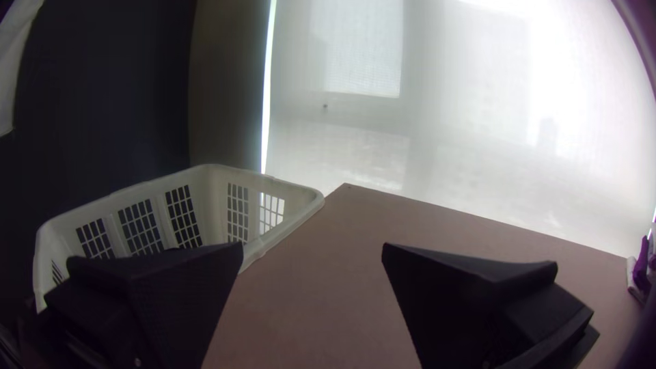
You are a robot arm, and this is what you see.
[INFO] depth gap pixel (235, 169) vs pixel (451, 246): 27.7 cm.
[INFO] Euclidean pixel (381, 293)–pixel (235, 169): 49.9 cm.
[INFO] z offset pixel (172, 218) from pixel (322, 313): 34.7 cm.
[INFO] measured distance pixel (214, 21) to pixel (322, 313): 119.6 cm.
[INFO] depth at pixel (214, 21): 83.1 cm.
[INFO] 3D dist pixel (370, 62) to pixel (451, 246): 54.1 cm.
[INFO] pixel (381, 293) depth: 24.8 cm.
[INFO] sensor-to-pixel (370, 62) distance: 60.5 cm.
